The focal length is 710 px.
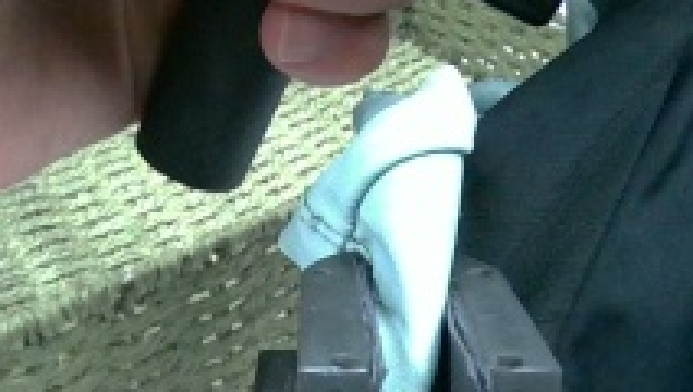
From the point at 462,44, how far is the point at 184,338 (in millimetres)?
358

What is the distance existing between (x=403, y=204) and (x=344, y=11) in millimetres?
38

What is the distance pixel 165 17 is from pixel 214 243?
82 mm

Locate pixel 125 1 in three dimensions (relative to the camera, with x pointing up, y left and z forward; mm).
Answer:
(34, 39, 129)

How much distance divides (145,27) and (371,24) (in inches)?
1.64

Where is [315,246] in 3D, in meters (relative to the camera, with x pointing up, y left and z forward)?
(-0.008, 0.005, 0.113)

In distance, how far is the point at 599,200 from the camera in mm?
117

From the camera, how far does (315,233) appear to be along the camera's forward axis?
0.113 meters

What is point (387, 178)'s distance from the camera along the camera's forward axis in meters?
0.100

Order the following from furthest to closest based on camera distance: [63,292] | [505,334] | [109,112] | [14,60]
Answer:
[63,292]
[109,112]
[14,60]
[505,334]

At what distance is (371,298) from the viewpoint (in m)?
0.094

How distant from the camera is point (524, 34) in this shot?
0.469 m

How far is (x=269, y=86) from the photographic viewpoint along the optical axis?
0.133 m

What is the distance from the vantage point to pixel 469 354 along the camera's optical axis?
82mm

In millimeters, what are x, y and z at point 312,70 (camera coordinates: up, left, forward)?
(21, 6, 124)

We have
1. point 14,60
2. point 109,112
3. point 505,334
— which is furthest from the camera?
point 109,112

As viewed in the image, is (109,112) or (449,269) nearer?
(449,269)

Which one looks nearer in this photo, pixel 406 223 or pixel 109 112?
pixel 406 223

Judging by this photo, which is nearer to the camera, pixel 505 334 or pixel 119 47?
pixel 505 334

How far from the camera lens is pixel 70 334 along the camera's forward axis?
18.7 centimetres

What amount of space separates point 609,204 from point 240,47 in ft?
0.222

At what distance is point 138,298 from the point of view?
7.66 inches

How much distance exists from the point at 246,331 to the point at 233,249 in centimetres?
3.9
